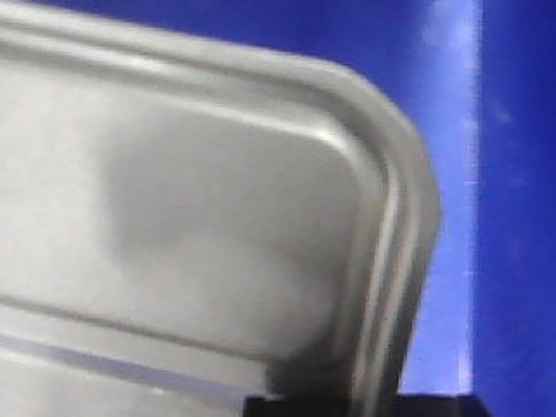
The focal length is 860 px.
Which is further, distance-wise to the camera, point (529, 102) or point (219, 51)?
point (529, 102)

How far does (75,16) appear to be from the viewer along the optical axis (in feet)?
0.396

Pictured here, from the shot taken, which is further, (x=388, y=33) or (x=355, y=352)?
(x=388, y=33)

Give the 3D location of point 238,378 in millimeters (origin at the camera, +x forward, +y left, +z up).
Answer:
(126, 6, -25)

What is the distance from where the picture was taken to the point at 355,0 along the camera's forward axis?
1.432 feet

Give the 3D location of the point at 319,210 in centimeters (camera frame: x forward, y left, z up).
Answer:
(11.8, -0.6, 0.0)

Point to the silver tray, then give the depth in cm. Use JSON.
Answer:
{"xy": [56, 215], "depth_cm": 13.2}

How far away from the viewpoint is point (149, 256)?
0.131 m

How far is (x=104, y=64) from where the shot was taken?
0.404 feet

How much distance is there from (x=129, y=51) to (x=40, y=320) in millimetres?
45

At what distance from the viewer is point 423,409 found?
0.106 meters

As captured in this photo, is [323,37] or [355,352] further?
[323,37]

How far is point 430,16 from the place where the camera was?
16.91 inches

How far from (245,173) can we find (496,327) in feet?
0.888

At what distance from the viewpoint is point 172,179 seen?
125 millimetres

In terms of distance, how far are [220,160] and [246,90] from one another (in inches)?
0.44

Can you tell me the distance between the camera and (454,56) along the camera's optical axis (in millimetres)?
421
